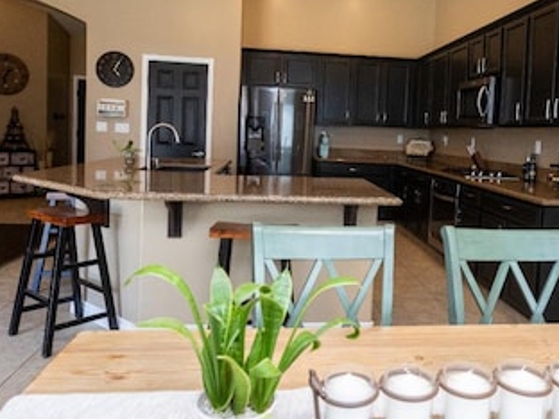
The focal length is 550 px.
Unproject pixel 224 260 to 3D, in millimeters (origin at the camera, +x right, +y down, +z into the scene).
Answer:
(-276, 263, 3052)

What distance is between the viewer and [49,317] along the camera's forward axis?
3.08 m

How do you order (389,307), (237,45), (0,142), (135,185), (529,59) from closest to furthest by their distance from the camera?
(389,307) → (135,185) → (529,59) → (237,45) → (0,142)

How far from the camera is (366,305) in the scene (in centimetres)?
342

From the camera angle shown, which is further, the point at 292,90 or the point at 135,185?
the point at 292,90

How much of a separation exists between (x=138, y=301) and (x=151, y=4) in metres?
3.63

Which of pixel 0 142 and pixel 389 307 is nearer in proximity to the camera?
pixel 389 307

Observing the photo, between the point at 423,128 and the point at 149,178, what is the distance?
4190 mm

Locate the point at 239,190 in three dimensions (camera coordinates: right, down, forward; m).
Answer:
(-0.20, -0.11, 2.95)

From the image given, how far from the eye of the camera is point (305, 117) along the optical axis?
6.10m

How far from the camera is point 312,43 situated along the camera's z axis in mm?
6620

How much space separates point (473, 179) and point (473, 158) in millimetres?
1375

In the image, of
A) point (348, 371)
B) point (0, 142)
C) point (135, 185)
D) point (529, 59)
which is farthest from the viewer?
point (0, 142)

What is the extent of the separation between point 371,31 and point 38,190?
18.1 feet

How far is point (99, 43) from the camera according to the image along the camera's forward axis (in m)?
5.79

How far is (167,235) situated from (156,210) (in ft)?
0.50

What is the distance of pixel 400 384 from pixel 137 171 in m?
3.14

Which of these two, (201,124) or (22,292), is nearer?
(22,292)

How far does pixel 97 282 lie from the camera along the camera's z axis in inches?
144

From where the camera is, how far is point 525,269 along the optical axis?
3.57 m

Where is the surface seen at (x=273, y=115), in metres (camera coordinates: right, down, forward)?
(-0.05, -1.05, 6.07)

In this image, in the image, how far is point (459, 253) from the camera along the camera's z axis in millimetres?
1605

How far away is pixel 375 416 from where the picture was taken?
3.18 feet
